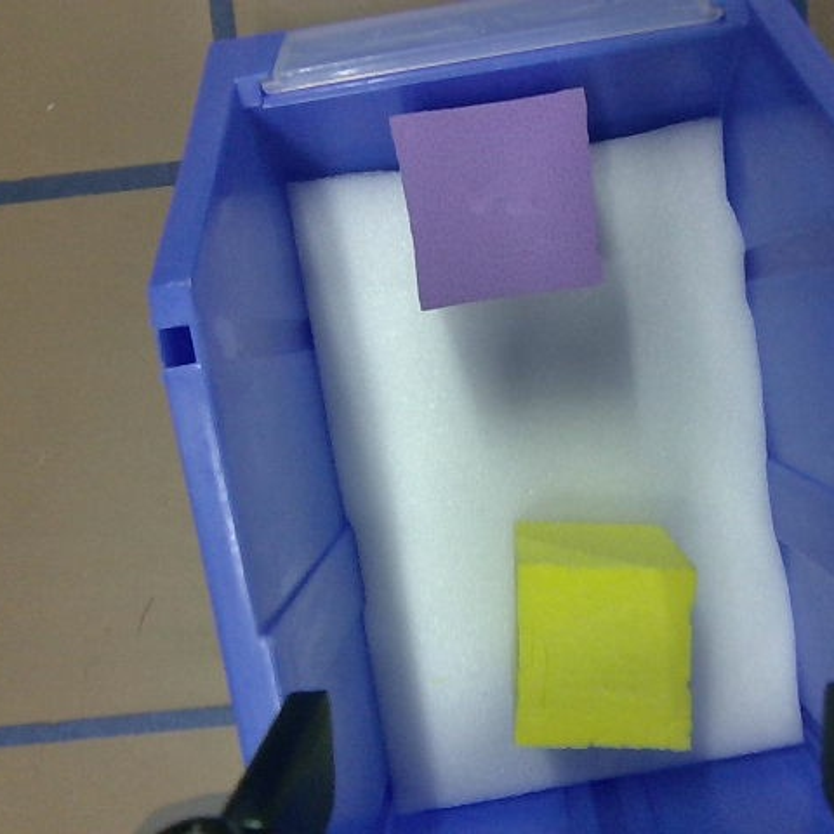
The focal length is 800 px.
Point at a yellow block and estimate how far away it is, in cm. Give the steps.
Position in the image: (603, 638)
Endpoints: (600, 747), (606, 523)
Size in the image = sqrt((606 - 600)^2 + (747 - 523)^2) = 224 px
Actual size: about 8.1 cm
Distance = focal length * actual size / size in the image = 800 * 8.1 / 224 = 28.9 cm
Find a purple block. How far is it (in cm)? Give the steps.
Position in the image: (496, 195)
Endpoints: (487, 104), (514, 295)
Size in the image = sqrt((514 - 487)^2 + (295 - 104)^2) = 193 px
Actual size: about 6.0 cm
Distance = focal length * actual size / size in the image = 800 * 6.0 / 193 = 24.9 cm
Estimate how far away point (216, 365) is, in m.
0.222
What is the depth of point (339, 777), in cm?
27.1
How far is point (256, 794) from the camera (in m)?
0.110
